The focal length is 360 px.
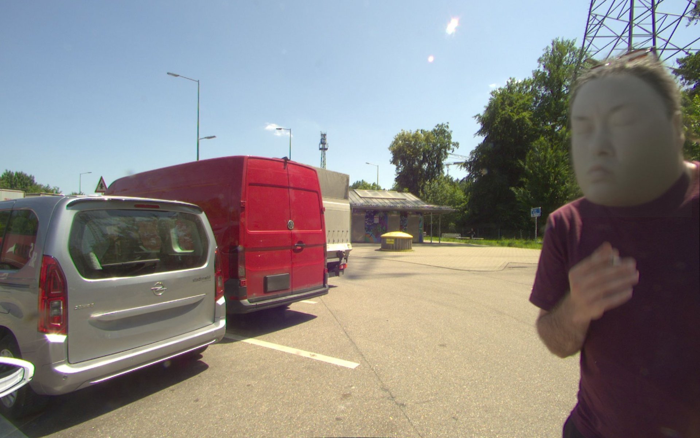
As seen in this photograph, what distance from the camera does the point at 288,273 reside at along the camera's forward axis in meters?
5.40

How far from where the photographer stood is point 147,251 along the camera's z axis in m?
3.34

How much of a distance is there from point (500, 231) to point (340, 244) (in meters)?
42.1

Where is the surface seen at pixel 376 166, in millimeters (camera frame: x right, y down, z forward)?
(4560, -10050, 63120)

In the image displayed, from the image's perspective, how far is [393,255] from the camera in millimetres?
18922

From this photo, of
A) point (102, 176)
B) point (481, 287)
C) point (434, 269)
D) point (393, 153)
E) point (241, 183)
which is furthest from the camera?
point (393, 153)

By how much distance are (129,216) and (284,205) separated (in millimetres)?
2475

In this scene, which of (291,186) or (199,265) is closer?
(199,265)

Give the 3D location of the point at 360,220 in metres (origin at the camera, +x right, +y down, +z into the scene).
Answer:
(0.82, -0.41, 29.27)

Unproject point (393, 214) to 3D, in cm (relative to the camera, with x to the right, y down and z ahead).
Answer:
(364, -89, 2990)

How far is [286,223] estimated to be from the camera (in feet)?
17.9

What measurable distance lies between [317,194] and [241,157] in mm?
1519

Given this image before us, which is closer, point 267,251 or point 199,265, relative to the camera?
point 199,265

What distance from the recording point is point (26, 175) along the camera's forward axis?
67.3 metres

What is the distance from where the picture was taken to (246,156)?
500 cm

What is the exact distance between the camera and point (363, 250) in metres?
21.9

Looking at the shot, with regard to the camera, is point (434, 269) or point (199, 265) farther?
point (434, 269)

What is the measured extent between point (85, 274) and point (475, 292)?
25.1 ft

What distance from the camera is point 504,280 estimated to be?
34.2ft

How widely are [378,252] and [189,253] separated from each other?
55.8 feet

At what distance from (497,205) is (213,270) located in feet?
169

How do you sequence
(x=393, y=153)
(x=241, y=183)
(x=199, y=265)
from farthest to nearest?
(x=393, y=153)
(x=241, y=183)
(x=199, y=265)

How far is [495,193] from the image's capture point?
51.9 m
